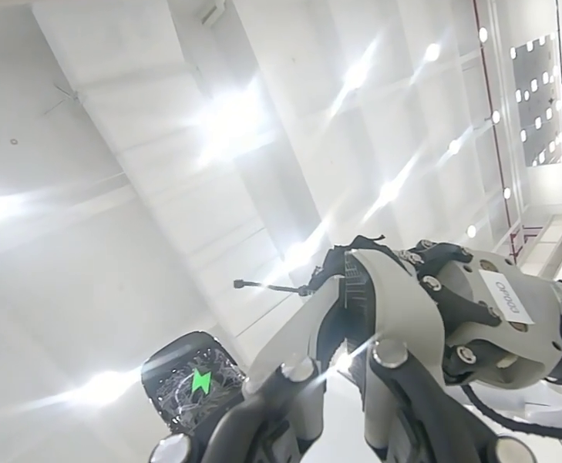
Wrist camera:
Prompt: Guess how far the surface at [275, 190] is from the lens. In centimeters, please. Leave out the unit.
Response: 587

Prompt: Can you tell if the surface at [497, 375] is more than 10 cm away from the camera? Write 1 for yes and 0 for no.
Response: 1

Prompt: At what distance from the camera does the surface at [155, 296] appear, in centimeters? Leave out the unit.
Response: 534

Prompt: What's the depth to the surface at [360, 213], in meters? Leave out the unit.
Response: 5.87

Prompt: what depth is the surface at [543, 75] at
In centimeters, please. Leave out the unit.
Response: 619

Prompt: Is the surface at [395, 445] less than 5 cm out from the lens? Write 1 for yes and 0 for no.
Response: 0

